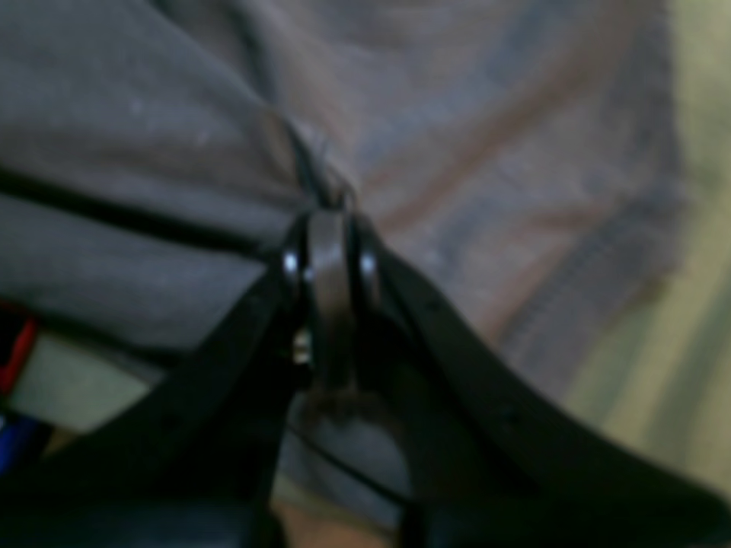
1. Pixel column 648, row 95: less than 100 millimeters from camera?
No.
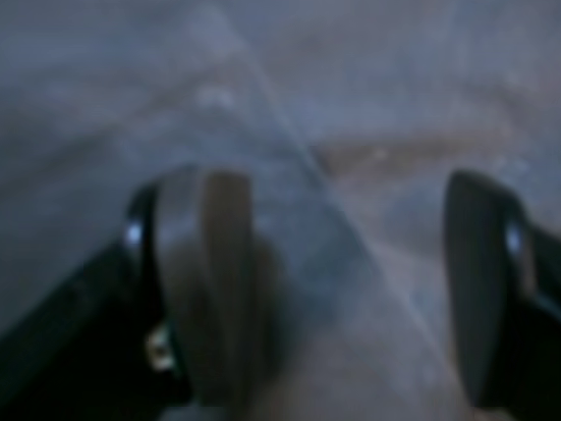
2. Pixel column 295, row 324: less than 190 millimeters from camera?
Yes.
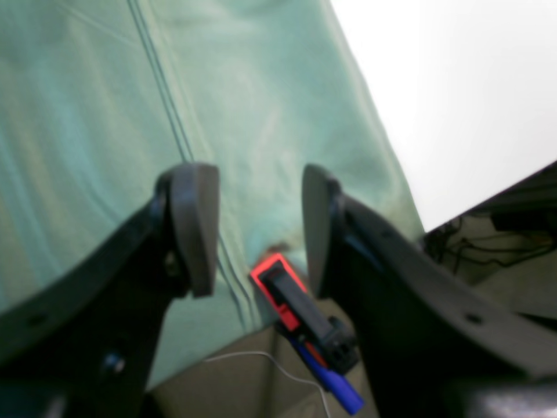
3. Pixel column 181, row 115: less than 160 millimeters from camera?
No.
